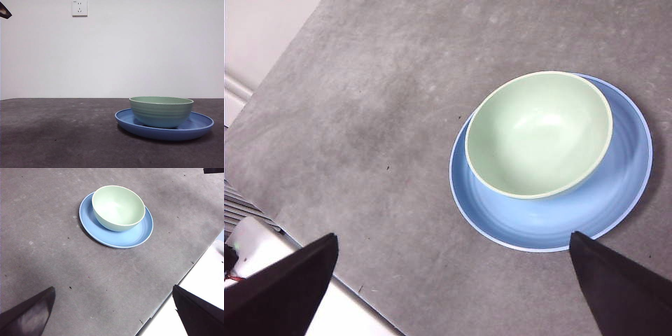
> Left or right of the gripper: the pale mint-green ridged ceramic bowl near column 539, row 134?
Right.
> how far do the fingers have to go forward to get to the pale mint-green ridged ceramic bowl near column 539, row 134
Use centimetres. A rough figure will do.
Roughly 24 cm.
